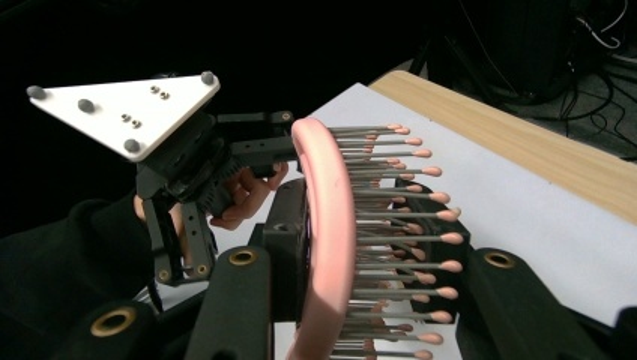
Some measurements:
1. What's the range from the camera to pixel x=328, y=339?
0.067 m.
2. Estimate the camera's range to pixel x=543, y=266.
0.341 m.
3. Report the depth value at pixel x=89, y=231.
0.284 m.
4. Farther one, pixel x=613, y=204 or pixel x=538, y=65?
Pixel x=538, y=65.
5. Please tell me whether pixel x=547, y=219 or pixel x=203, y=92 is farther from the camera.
Pixel x=547, y=219.
